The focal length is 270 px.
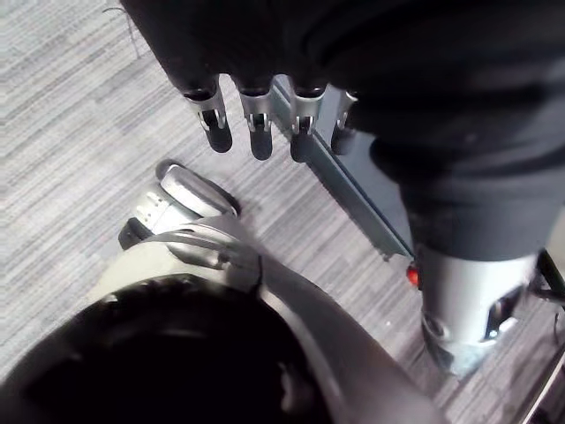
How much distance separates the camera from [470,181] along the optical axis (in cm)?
6.1

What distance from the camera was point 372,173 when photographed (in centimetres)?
52.0

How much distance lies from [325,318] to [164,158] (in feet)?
1.681

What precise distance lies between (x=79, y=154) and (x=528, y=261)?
0.635m

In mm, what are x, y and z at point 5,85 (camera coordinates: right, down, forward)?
(-509, -240, 465)

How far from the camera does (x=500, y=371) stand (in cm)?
69.7

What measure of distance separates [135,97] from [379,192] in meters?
0.506

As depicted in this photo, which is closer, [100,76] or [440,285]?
[440,285]

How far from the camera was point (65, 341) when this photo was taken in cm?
11.0

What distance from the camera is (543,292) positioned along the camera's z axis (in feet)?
2.295

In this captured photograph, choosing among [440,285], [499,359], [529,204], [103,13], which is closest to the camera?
[529,204]

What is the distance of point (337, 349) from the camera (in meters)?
0.115

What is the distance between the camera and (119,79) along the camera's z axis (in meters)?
0.508

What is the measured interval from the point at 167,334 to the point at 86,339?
32 mm

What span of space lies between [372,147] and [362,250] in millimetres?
570

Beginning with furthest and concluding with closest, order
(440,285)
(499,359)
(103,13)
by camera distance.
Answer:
1. (499,359)
2. (103,13)
3. (440,285)

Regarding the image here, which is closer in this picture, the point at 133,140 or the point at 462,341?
the point at 462,341

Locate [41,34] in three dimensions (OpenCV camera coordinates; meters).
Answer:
(-0.454, -0.337, 0.476)

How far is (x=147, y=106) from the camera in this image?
1.707 ft

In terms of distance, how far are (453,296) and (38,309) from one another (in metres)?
0.658

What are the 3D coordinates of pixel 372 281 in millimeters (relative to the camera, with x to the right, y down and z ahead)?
(192, 143, 628)

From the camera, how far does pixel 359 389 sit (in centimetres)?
10.7

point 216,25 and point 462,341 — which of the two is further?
point 462,341
